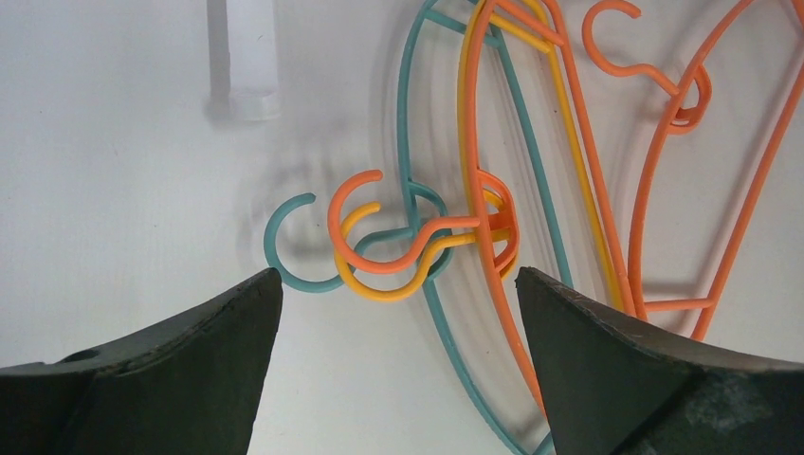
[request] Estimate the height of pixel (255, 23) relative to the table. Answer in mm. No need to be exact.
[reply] 18
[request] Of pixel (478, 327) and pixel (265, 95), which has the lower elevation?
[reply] pixel (478, 327)
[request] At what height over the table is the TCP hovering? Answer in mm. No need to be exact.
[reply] 117
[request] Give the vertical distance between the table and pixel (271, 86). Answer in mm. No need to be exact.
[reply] 21
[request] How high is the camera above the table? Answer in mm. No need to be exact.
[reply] 267
